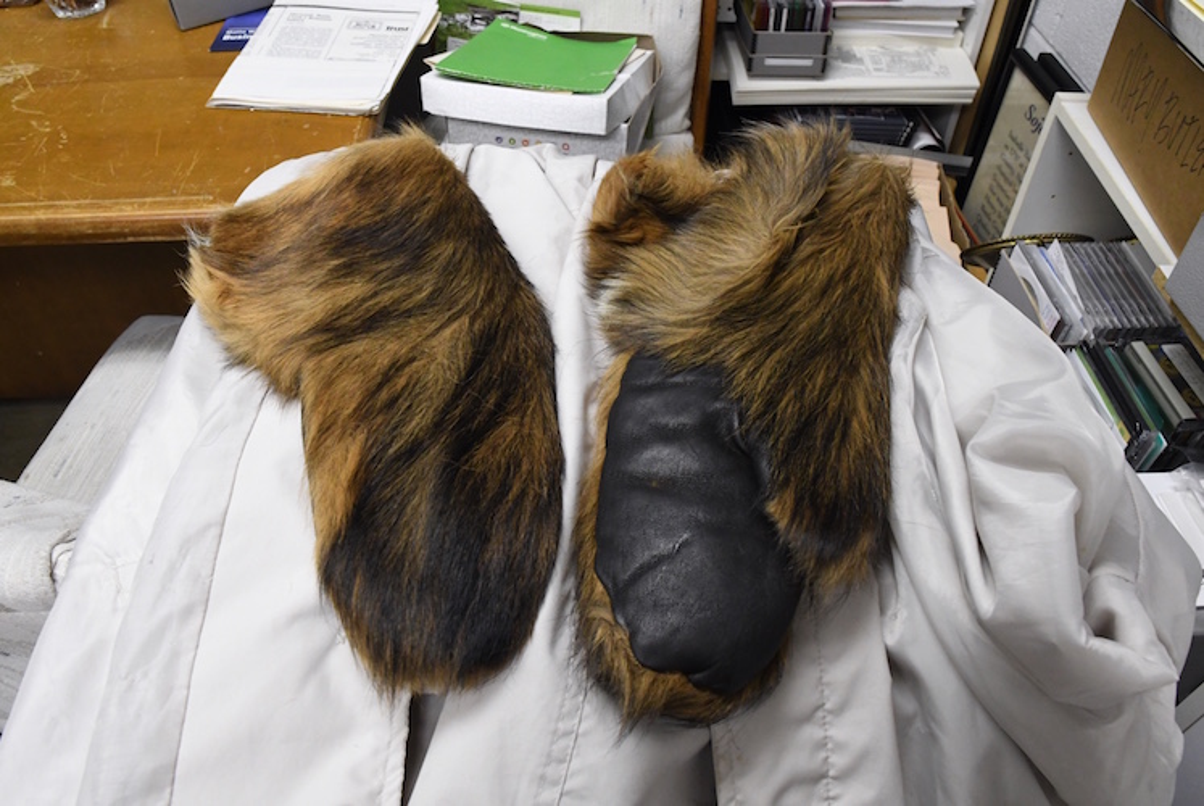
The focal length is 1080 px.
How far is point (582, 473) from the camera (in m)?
0.606
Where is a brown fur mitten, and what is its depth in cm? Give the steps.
Location: (763, 400)
Endpoints: (685, 719), (792, 124)
Apparent size = √((792 − 685)² + (719 − 124)²) = 605 px
Physical size ≈ 31.6 cm
Depth = focal length × physical size ÷ apparent size = 1080 × 31.6 ÷ 605 = 56.4 cm
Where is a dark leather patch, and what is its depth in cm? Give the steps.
Location: (689, 532)
Endpoints: (653, 358), (727, 693)
Apparent size = √((727 − 653)² + (693 − 358)²) = 343 px
Physical size ≈ 16.9 cm
Depth = focal length × physical size ÷ apparent size = 1080 × 16.9 ÷ 343 = 53.2 cm
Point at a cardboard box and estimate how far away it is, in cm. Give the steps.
Location: (545, 102)
Endpoints: (423, 108), (651, 92)
Apparent size = √((651 − 423)² + (108 − 92)²) = 229 px
Physical size ≈ 23.0 cm
Depth = focal length × physical size ÷ apparent size = 1080 × 23.0 ÷ 229 = 108.5 cm
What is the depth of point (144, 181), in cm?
94.9
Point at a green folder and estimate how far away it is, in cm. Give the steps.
Location: (537, 60)
Endpoints: (442, 58), (626, 60)
Apparent size = √((626 − 442)² + (60 − 58)²) = 184 px
Physical size ≈ 19.1 cm
Depth = focal length × physical size ÷ apparent size = 1080 × 19.1 ÷ 184 = 112.1 cm
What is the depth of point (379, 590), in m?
0.562
